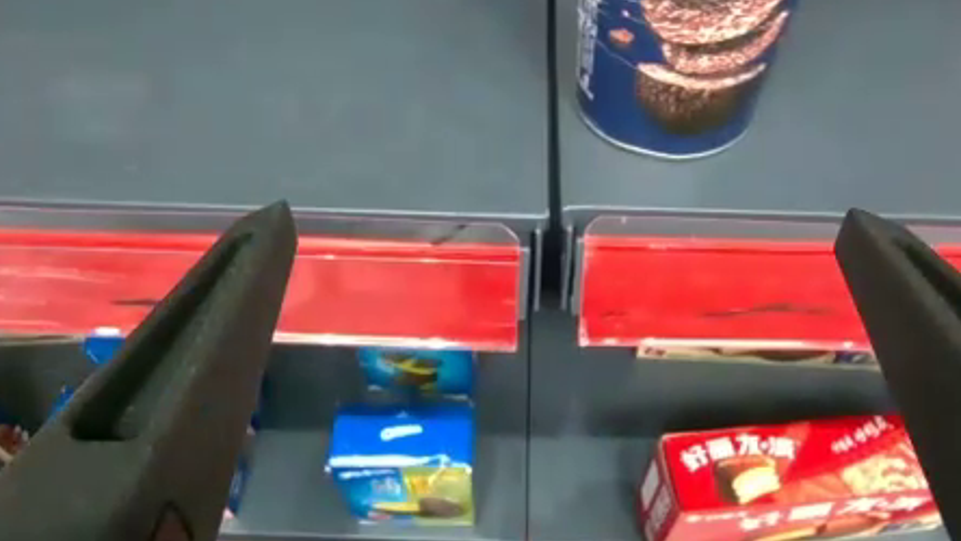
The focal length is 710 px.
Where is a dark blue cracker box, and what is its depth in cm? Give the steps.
Pixel: (401, 455)
Edge pixels: (327, 464), (470, 464)
Apparent size = 470 - 327 = 143 px
Physical size ≈ 9.6 cm
Depth = focal length × physical size / apparent size = 710 × 9.6 / 143 = 47.7 cm
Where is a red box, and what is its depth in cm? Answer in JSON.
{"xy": [752, 487], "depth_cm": 49.2}
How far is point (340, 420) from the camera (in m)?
0.487
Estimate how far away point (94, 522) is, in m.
0.066
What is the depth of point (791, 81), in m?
0.288
